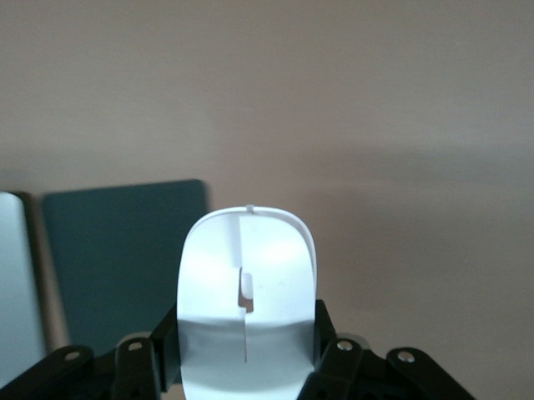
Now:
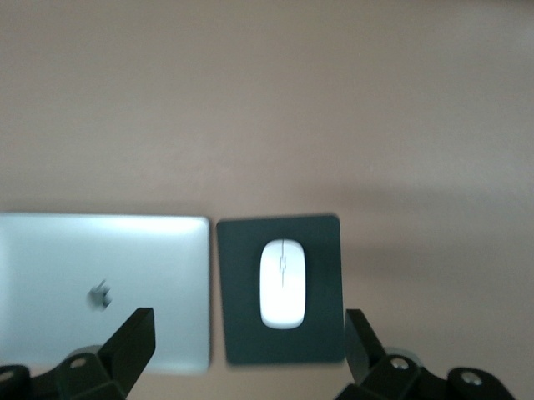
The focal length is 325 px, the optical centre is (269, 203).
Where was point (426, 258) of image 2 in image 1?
[337, 239]
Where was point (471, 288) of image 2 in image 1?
[401, 278]
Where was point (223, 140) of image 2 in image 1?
[30, 76]
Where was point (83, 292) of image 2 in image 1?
out of view
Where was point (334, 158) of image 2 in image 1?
[196, 98]
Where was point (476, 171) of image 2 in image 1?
[406, 110]
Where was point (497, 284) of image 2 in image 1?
[436, 271]
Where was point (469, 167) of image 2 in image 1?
[395, 104]
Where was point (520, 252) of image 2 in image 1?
[468, 226]
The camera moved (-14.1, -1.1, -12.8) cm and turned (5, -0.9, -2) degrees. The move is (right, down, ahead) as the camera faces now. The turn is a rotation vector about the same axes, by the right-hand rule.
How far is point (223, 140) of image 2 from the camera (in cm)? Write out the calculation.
Same point in image 1: (30, 76)
Lens distortion: small
Corrected for the turn = (30, 76) rotated by (-5, 0.9, 2) degrees = (49, 101)
Parallax in x = 49 - 223 = -174 px
Pixels from centre = 49 - 269 = -220 px
Depth = (focal length × move right - pixels from centre × move ahead) / parallax = (325 × (-14.1) - (-220) × (-12.8)) / (-174) = (-4582.5 - 2816) / (-174) = -7398.5 / (-174) = 42.5 cm
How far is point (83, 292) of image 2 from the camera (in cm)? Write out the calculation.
Same point in image 1: out of view, so can't triangulate
Depth by eye ≈ 43.6 cm
